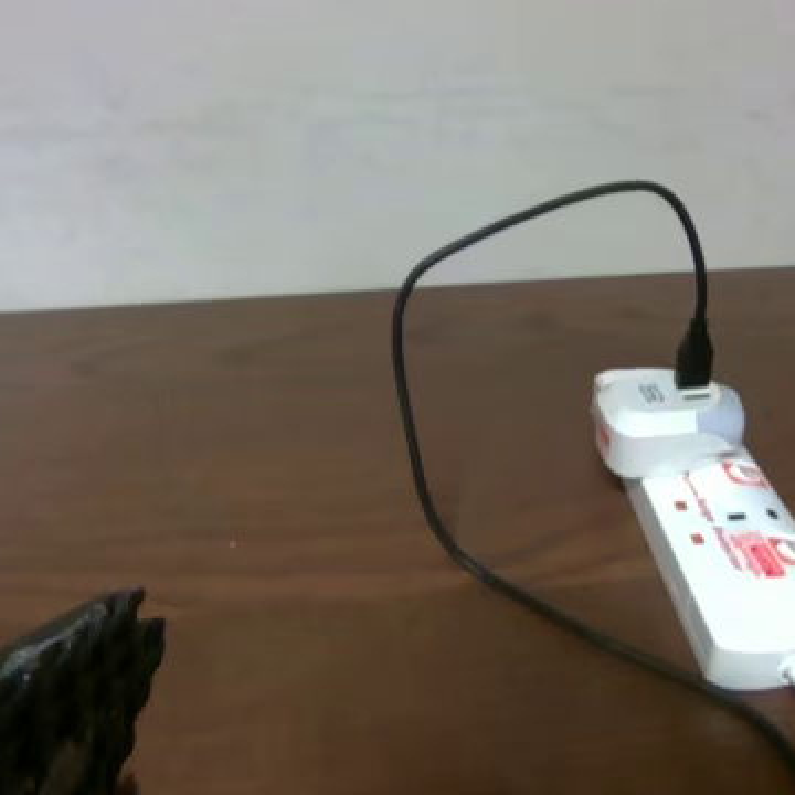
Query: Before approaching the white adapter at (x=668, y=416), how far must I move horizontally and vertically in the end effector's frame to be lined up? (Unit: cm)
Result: Right by 8.3 cm, down by 7.9 cm.
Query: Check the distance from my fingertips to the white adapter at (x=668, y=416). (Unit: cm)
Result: 25.9 cm.
